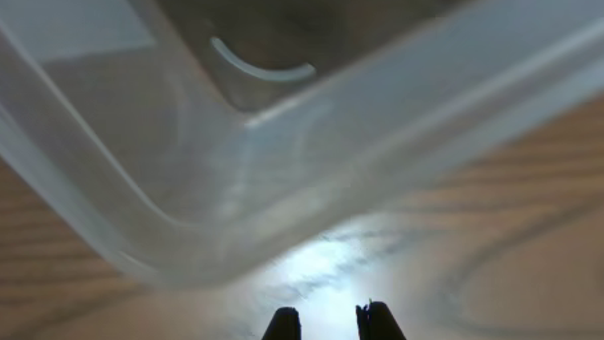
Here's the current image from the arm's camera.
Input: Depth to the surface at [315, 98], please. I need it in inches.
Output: 7 inches
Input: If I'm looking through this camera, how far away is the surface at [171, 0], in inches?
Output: 6 inches
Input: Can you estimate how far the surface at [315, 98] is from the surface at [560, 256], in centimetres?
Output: 14 centimetres
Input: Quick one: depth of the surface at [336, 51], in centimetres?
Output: 17 centimetres
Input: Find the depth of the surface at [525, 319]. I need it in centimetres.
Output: 21 centimetres
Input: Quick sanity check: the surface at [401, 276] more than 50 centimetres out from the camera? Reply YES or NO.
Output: NO
